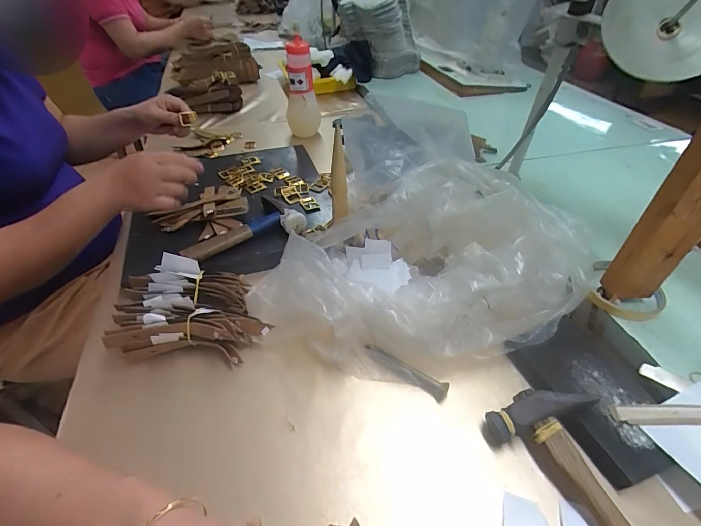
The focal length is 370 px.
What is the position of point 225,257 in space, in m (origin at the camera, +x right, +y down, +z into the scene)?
(-0.162, -0.007, 0.485)

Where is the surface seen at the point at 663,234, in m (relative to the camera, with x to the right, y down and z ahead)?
(0.293, -0.027, 0.349)

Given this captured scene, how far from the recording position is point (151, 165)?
18.54 inches

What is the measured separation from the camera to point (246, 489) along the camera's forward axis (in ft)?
0.99

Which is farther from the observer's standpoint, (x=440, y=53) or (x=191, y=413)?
(x=440, y=53)

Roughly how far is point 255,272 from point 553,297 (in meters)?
0.36

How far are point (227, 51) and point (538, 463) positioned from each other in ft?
4.17

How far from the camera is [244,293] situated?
1.484 ft

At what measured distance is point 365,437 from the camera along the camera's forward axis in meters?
0.34

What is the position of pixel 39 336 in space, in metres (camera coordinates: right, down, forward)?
(-0.458, 0.108, 0.549)

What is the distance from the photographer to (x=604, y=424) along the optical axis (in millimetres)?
326

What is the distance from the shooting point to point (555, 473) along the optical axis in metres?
0.32

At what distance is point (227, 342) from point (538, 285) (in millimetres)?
338

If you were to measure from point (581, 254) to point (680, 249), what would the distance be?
0.268ft

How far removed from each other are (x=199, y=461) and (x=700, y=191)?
48.4cm

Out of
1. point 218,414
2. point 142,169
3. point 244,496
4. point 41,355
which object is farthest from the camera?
point 41,355

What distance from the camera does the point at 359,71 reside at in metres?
0.92

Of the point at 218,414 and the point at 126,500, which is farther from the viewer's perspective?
the point at 218,414

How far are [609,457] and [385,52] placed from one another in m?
0.89

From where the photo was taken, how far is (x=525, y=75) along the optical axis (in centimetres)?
95.8

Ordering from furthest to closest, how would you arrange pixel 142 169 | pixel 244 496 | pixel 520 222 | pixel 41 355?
pixel 41 355 → pixel 142 169 → pixel 520 222 → pixel 244 496

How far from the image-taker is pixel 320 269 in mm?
383

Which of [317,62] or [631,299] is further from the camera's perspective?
[317,62]
